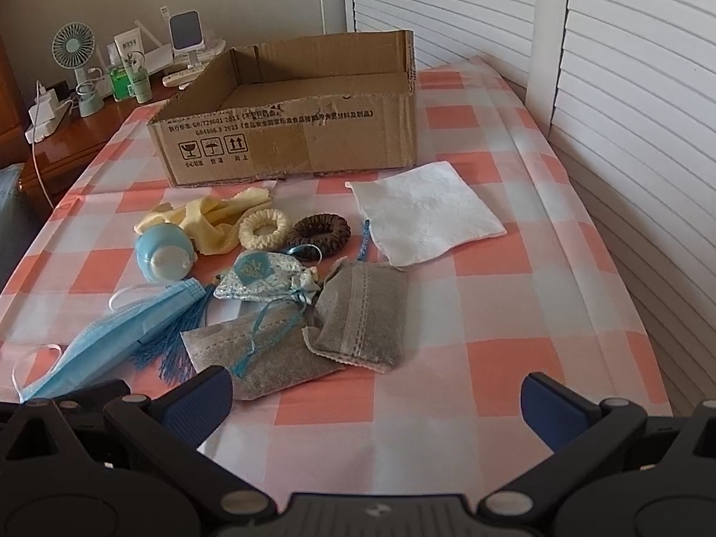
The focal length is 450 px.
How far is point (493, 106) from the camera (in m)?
0.509
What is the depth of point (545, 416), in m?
0.112
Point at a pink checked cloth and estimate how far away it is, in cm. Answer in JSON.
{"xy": [538, 297], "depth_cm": 29.2}
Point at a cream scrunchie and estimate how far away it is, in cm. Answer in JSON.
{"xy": [250, 240], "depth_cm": 33.7}
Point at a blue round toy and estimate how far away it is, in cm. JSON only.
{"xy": [164, 248], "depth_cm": 30.4}
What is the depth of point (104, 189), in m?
0.443
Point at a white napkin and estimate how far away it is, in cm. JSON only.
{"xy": [424, 211], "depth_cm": 36.5}
